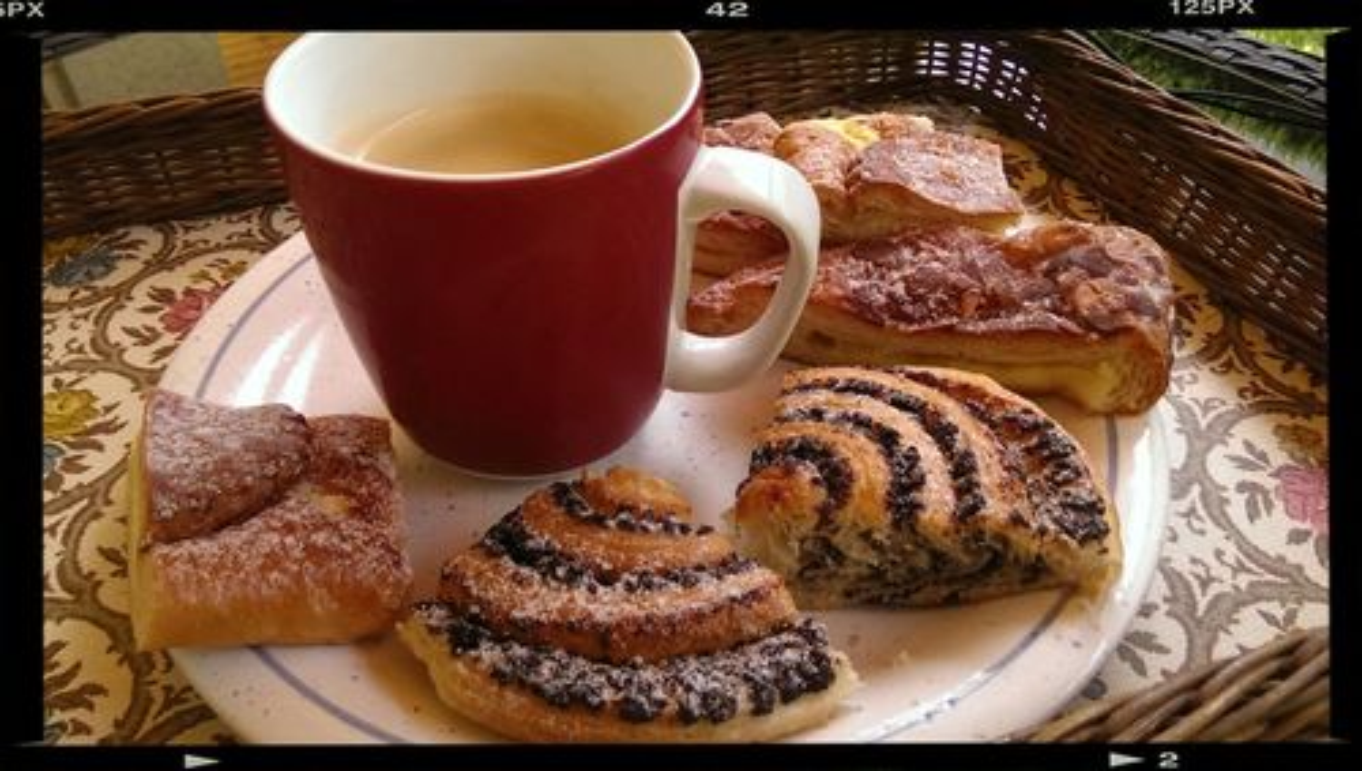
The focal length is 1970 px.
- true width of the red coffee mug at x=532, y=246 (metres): 0.10
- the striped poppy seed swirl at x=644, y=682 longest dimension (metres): 0.08
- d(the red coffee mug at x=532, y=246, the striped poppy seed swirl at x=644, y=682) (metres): 0.09
